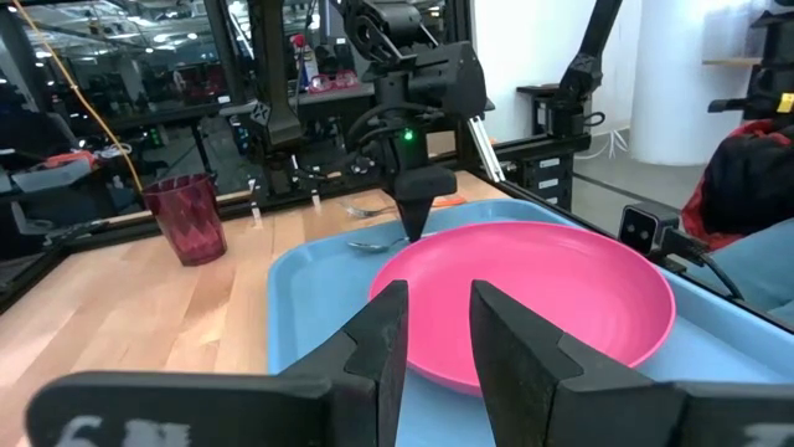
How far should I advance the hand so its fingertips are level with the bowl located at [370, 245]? Roughly 15.4 inches.
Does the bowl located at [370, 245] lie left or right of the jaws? Left, as far as I can tell.
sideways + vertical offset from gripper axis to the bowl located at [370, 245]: You'd move 2.0 inches to the left and 5.7 inches down.
